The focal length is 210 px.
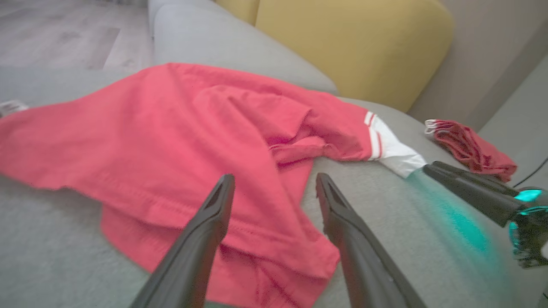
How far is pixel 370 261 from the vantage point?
0.064 metres

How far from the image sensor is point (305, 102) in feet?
0.911

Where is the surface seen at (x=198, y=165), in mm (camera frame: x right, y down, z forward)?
(-57, 2, 160)

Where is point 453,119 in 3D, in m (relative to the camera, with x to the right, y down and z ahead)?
(0.652, -0.162, 0.740)

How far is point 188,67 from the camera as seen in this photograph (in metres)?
0.287

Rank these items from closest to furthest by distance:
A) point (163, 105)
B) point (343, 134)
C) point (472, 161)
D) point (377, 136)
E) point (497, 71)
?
point (163, 105) < point (343, 134) < point (377, 136) < point (472, 161) < point (497, 71)

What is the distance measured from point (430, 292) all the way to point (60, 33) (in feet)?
6.968

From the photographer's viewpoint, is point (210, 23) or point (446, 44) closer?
point (446, 44)

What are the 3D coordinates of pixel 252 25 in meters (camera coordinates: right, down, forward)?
(-0.149, -0.982, 1.465)

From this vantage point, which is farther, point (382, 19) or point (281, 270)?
point (382, 19)

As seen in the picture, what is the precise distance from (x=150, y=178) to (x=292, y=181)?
111 millimetres

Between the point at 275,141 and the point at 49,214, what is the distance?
7.08 inches

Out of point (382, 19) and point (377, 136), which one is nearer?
point (377, 136)

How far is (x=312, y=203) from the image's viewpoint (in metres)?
0.187

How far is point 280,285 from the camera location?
0.125 metres

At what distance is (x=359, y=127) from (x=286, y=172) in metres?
0.150

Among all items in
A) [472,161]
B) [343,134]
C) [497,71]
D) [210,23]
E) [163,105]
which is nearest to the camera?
[163,105]

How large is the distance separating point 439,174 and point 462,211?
11.0 centimetres

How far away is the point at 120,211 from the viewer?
12.6 centimetres

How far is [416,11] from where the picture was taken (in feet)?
1.942

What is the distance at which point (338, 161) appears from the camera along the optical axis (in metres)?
0.249

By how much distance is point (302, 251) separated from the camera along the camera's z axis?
12.7 cm

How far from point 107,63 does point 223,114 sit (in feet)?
4.500
